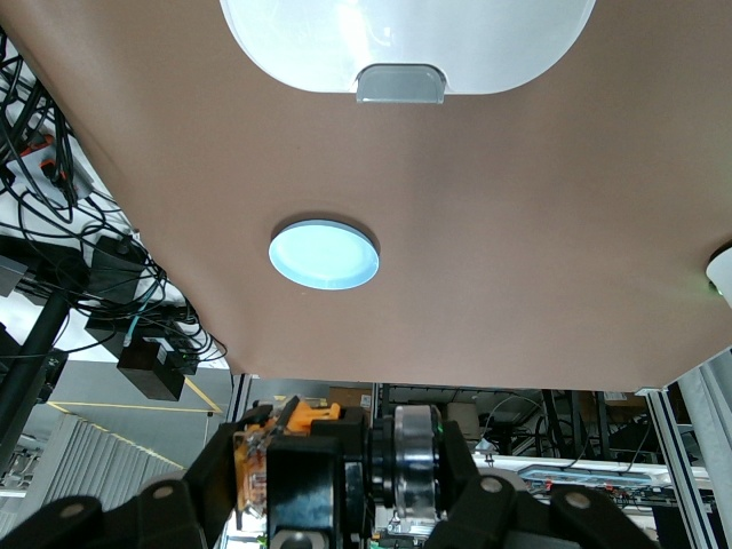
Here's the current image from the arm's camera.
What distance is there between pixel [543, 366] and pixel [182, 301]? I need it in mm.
871
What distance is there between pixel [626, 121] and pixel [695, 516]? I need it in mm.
1134
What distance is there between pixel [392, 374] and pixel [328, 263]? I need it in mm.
536
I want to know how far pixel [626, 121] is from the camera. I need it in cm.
50.8
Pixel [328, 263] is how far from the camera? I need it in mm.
781
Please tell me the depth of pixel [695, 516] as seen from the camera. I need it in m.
1.119
